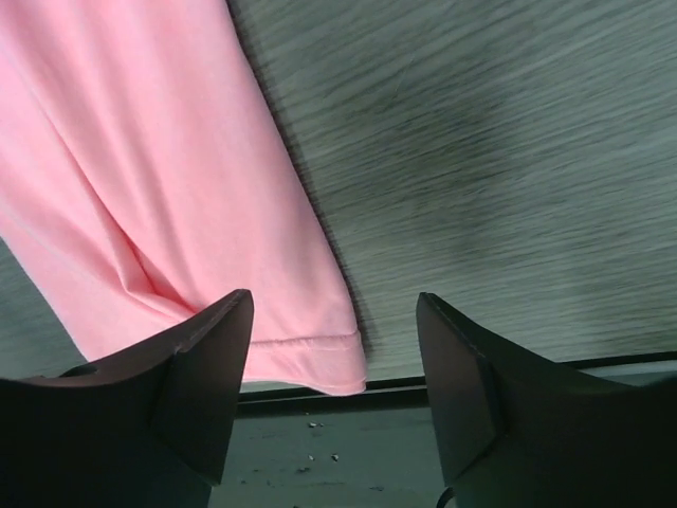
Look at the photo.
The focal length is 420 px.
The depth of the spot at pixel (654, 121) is 11.9 centimeters.
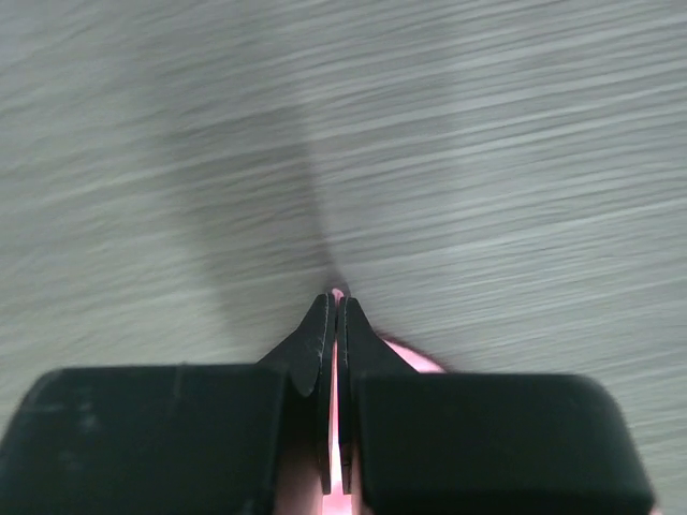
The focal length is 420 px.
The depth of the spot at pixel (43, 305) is 14.7 centimeters.
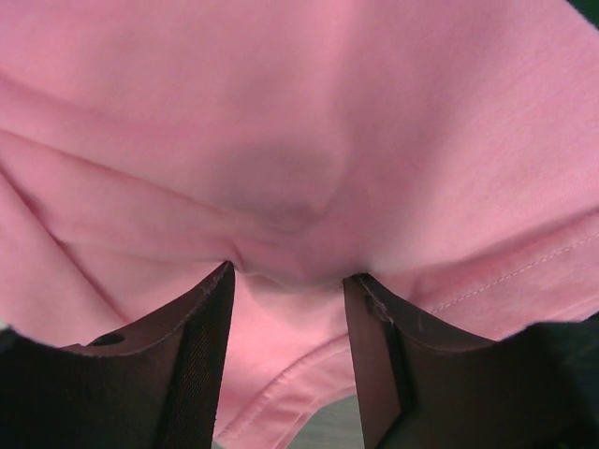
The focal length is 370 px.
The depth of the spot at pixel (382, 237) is 12.3 centimeters.
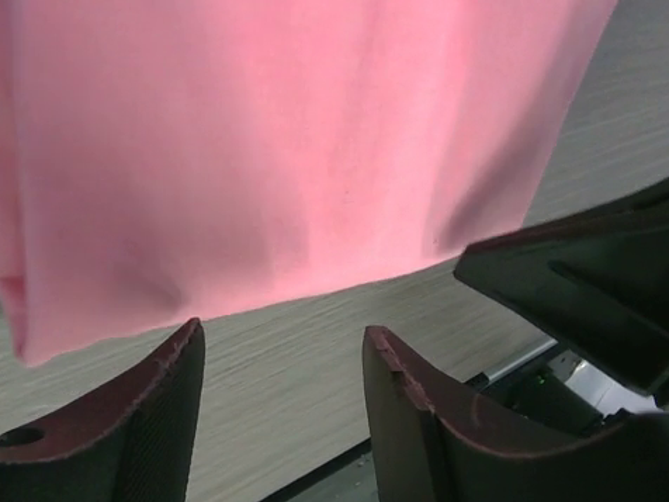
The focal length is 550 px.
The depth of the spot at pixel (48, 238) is 13.2 centimeters.
